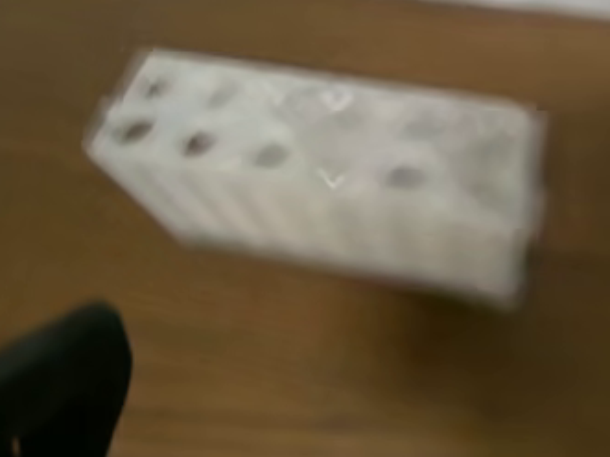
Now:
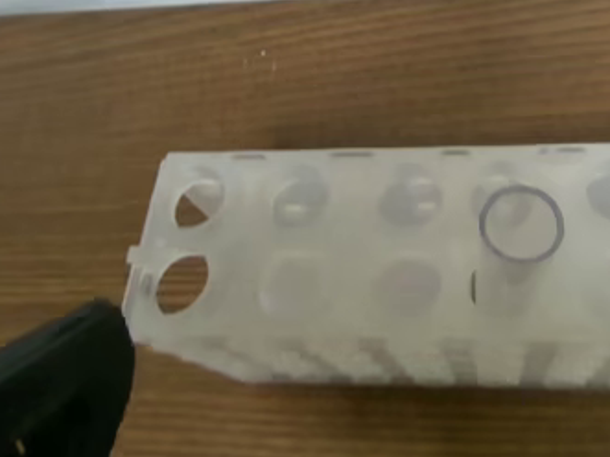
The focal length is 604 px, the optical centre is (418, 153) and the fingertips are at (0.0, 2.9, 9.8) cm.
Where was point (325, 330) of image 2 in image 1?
[212, 174]
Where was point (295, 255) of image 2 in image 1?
[207, 126]
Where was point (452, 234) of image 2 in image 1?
[304, 128]
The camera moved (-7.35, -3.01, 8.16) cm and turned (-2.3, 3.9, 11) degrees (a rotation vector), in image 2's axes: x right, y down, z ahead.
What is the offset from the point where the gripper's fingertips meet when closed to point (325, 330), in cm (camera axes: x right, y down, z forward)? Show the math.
Match in image 1: (212, 174)
Lens distortion: small
Without the rotation = (212, 174) rotated by (2.3, -3.9, -11) degrees = (171, 194)
Disparity in x = 171 − 325 = -154 px
Pixels from centre = 171 − 418 = -247 px
Depth = (focal length × move right − pixels from centre × move ahead) / disparity = (604 × (-7.35) − (-247) × 8.16) / (-154) = (-4439.4 − (-2015.52)) / (-154) = -2423.88 / (-154) = 15.7 cm
Right of the camera = (x − centre x) × depth / focal length = (325 − 418) × 15.7 / 604 = -2.4 cm
Down from the camera = (y − centre y) × depth / focal length = (330 − 153) × 15.7 / 604 = 4.6 cm
Offset = (right, down, depth) − fingertips = (-2.4, 4.6, 15.7) − (0.0, 2.9, 9.8) = (-2.4, 1.7, 5.9) cm
Between the fingers? no
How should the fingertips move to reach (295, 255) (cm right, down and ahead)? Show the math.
Match in image 1: (207, 126)
Lens distortion: small
Without the rotation = (207, 126) rotated by (2.3, -3.9, -11) degrees = (156, 147)
Disparity in x = 156 − 295 = -139 px
Pixels from centre = 156 − 418 = -262 px
Depth = (focal length × move right − pixels from centre × move ahead) / disparity = (604 × (-7.35) − (-262) × 8.16) / (-139) = (-4439.4 − (-2137.92)) / (-139) = -2301.48 / (-139) = 16.6 cm
Right of the camera = (x − centre x) × depth / focal length = (295 − 418) × 16.6 / 604 = -3.4 cm
Down from the camera = (y − centre y) × depth / focal length = (255 − 153) × 16.6 / 604 = 2.8 cm
Offset = (right, down, depth) − fingertips = (-3.4, 2.8, 16.6) − (0.0, 2.9, 9.8) = (-3.4, -0.1, 6.8) cm
Between the fingers? no
